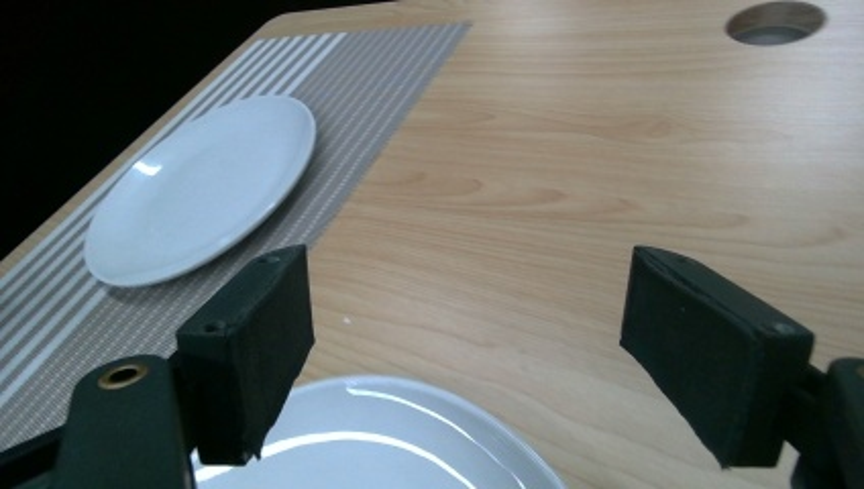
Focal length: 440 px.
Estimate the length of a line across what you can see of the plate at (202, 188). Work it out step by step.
True span ≈ 19.7 cm
Edges: (90, 270), (309, 111)
Span in the image = √((309 − 90)² + (270 − 111)²) = 271 px
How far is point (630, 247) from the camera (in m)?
0.210
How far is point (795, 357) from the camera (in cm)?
6.2
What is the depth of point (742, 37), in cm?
27.6
